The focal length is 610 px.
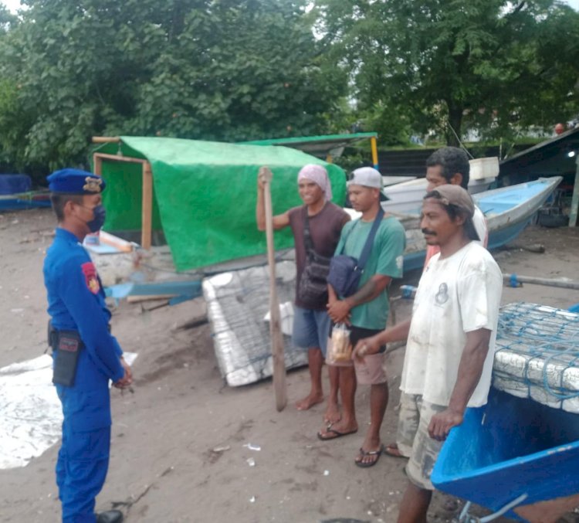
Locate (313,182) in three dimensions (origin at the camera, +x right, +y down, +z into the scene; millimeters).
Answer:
(169, -547, 4223)

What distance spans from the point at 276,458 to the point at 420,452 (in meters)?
1.57

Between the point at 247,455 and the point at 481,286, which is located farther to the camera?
the point at 247,455

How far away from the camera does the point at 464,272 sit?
241 centimetres

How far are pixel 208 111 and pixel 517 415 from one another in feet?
21.6

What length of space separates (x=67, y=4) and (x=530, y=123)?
8123mm

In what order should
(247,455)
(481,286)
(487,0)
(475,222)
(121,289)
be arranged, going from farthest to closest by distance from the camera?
1. (487,0)
2. (121,289)
3. (247,455)
4. (475,222)
5. (481,286)

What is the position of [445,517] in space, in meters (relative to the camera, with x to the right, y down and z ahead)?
(0.81, 1.32, 3.14)

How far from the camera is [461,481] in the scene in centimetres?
222

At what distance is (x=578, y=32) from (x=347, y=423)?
7850mm

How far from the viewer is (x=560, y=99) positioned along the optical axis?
10727 millimetres

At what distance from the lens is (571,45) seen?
30.8 feet

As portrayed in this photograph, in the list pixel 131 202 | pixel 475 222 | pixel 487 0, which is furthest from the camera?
pixel 487 0

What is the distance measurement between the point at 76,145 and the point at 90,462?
25.9ft

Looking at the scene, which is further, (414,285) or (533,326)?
(414,285)

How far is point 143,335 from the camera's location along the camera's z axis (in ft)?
22.6

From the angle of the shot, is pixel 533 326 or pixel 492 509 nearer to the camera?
pixel 492 509

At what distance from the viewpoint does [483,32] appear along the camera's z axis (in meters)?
8.80

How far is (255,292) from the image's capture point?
564 centimetres

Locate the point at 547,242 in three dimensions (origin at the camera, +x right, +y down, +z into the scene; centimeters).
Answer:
(434, -32, 1023)

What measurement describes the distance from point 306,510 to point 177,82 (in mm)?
6987

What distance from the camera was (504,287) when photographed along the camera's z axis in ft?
22.1

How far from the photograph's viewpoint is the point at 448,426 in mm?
2406
